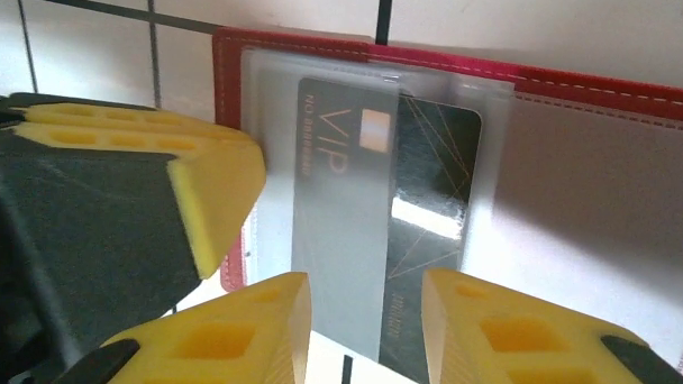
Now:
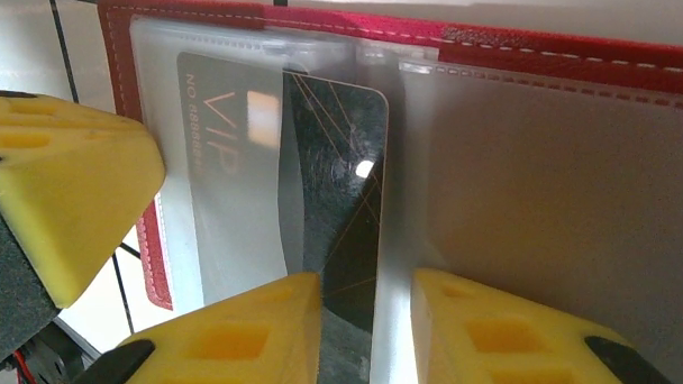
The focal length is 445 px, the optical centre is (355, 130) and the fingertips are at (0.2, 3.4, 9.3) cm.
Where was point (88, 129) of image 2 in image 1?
[212, 136]
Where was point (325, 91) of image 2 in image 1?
[432, 111]
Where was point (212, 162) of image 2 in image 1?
[321, 164]
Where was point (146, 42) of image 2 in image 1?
[268, 68]
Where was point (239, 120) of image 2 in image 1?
[352, 131]
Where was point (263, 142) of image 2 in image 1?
[373, 148]
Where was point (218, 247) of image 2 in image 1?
[314, 235]
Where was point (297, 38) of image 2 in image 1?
[403, 70]
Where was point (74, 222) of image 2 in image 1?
[217, 209]
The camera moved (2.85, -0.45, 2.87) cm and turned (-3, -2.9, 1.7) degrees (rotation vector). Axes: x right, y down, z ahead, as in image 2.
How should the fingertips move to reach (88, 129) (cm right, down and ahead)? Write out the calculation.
In image 1: (212, 136)
Lens distortion: small
Corrected for the turn = (212, 136) rotated by (3, 2.9, -1.7) degrees = (236, 117)
Parallax in x = 236 - 88 = 148 px
Pixels from centre = 236 - 355 = -119 px
Depth = (focal length * move right - pixels from centre * move ahead) / parallax = (445 * 2.85 - (-119) * 2.87) / 148 = (1268.25 - (-341.53)) / 148 = 1609.78 / 148 = 10.9 cm
Right of the camera = (x - centre x) * depth / focal length = (88 - 355) * 10.9 / 445 = -6.5 cm
Down from the camera = (y - centre y) * depth / focal length = (129 - 130) * 10.9 / 445 = 0.0 cm
From the fingertips = (right, down, depth) - fingertips = (-6.5, 0.0, 10.9) - (0.2, 3.4, 9.3) = (-6.7, -3.4, 1.6) cm
Is that point where the fingertips would close? no
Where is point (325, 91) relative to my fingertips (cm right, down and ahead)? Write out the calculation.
In image 1: (432, 111)
Lens distortion: small
Corrected for the turn = (432, 111) rotated by (3, 2.9, -1.7) degrees = (455, 85)
Parallax in x = 455 - 325 = 130 px
Pixels from centre = 455 - 355 = 100 px
Depth = (focal length * move right - pixels from centre * move ahead) / parallax = (445 * 2.85 - 100 * 2.87) / 130 = (1268.25 - 287) / 130 = 981.25 / 130 = 7.5 cm
Right of the camera = (x - centre x) * depth / focal length = (325 - 355) * 7.5 / 445 = -0.5 cm
Down from the camera = (y - centre y) * depth / focal length = (91 - 130) * 7.5 / 445 = -0.7 cm
From the fingertips = (right, down, depth) - fingertips = (-0.5, -0.7, 7.5) - (0.2, 3.4, 9.3) = (-0.7, -4.1, -1.8) cm
Is that point where the fingertips would close? no
